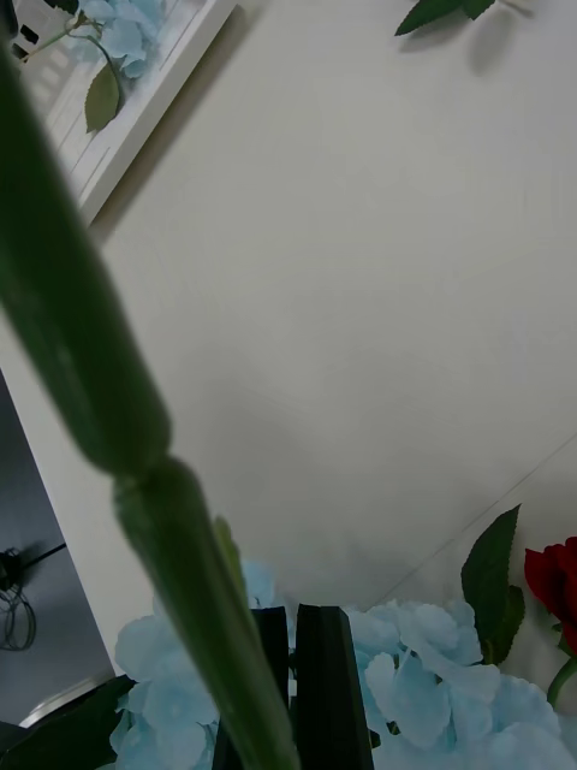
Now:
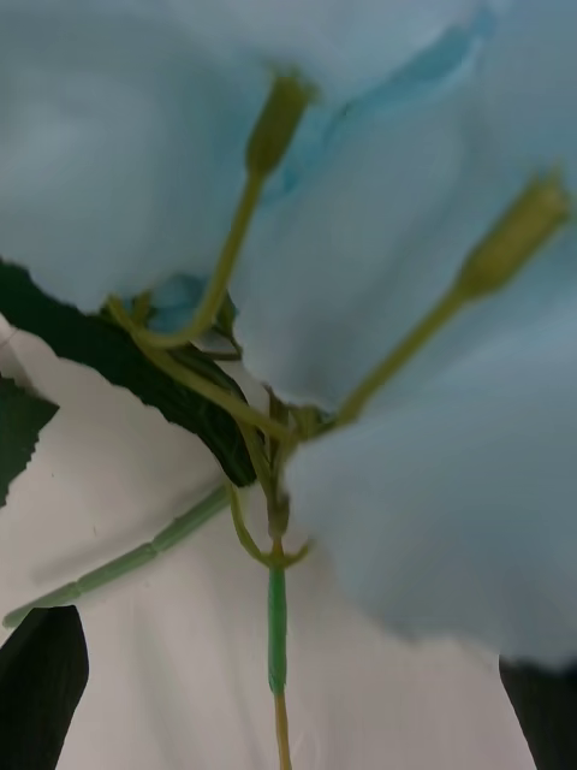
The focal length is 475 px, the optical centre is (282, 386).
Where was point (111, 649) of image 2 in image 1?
out of view
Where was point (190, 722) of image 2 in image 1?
out of view
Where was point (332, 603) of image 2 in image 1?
out of view
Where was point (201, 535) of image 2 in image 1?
out of view
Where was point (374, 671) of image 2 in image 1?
out of view
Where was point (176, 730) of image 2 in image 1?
out of view
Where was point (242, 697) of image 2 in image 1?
out of view
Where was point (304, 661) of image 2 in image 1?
out of view
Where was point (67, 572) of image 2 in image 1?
out of view
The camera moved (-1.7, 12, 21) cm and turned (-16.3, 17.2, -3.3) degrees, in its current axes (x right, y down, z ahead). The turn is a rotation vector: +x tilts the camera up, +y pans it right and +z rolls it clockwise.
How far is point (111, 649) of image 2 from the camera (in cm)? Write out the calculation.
In image 1: out of view, so can't triangulate
Depth ≈ 16.0 cm
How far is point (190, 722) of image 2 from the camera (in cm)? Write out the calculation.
In image 1: out of view, so can't triangulate
Depth ≈ 15.4 cm
